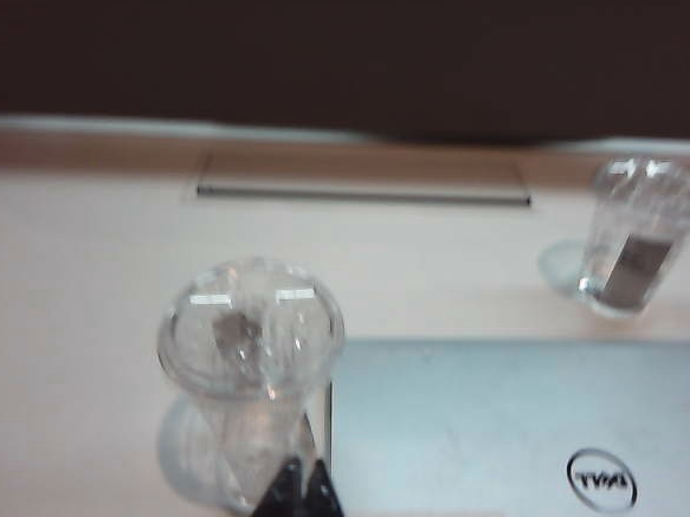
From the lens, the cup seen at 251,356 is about 260 mm away.
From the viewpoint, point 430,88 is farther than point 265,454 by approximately 372 mm.
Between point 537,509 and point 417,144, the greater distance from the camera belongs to point 417,144.
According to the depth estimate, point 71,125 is 700 mm from the camera.
